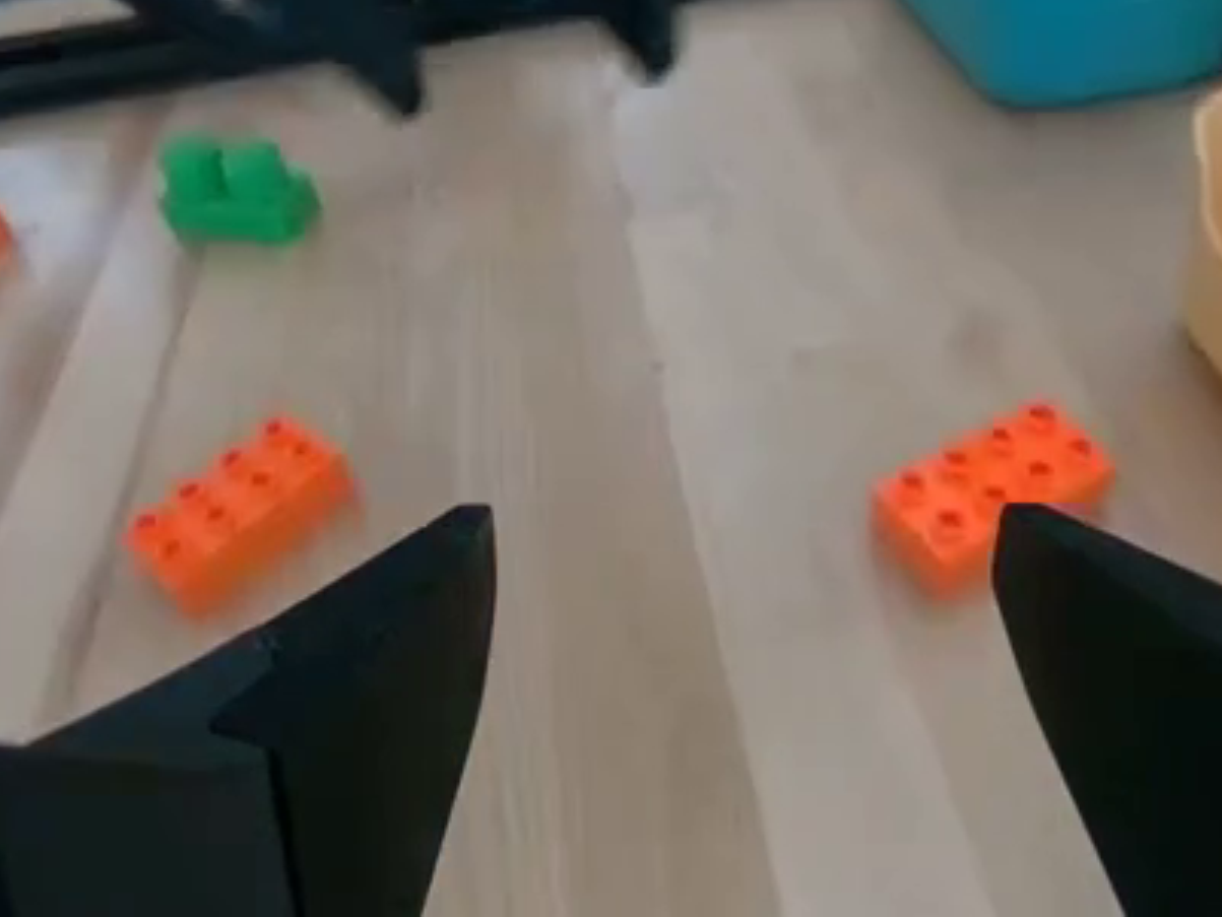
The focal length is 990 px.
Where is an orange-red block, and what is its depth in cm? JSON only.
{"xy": [1028, 458], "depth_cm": 28.3}
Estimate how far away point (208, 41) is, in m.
0.54
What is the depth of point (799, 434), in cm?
32.3
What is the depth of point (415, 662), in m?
0.08
